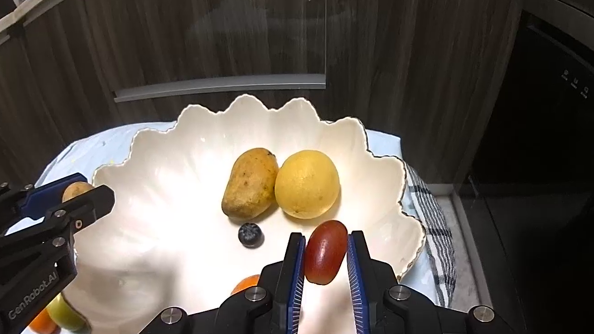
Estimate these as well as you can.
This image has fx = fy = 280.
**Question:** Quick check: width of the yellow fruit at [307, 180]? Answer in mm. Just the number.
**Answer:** 52

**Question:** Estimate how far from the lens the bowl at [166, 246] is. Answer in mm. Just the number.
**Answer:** 222

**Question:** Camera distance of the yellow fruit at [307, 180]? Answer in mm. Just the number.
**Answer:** 216

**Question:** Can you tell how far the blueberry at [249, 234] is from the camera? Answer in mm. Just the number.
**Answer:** 220

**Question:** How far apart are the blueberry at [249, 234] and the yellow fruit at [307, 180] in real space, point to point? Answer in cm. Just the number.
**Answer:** 6.6

